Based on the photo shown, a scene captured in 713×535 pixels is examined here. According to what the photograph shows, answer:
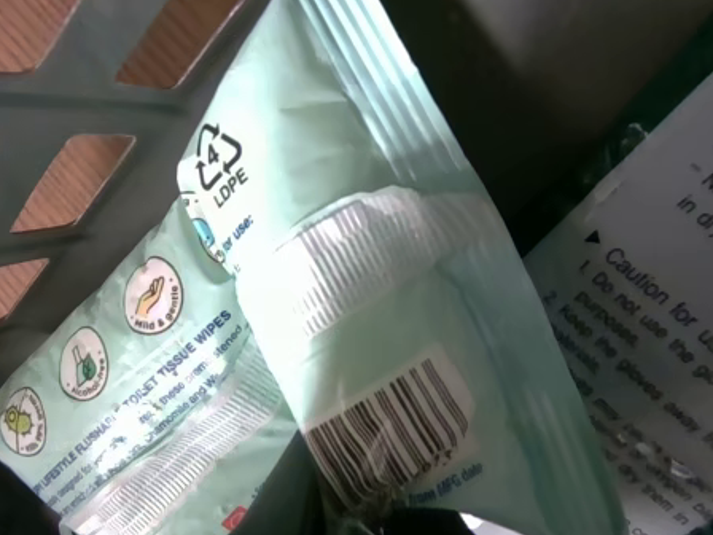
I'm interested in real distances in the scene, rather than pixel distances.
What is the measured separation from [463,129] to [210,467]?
0.284 ft

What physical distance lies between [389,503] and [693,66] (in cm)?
7.2

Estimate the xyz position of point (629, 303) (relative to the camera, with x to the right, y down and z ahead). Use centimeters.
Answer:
(4.2, 0.5, 7.9)

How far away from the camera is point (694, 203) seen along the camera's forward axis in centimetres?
7.3

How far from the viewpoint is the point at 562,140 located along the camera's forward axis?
3.19 inches

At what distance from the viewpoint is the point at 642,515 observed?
87 millimetres

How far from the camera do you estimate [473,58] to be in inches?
3.24

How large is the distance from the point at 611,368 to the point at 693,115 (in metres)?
0.04

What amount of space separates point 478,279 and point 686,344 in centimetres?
3.2

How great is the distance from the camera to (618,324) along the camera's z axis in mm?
81

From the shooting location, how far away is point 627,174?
0.08 meters

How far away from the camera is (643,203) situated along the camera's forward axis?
76 mm

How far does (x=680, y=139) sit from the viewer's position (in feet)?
0.24

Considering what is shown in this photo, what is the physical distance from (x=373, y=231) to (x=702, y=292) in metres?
0.05

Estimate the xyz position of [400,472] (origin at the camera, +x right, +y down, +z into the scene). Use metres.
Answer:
(0.006, 0.028, 0.071)

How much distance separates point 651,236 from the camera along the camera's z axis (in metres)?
0.08

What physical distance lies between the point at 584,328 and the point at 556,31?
4.6 cm

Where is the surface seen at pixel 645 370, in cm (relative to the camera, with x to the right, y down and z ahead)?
(4.5, 1.6, 8.1)
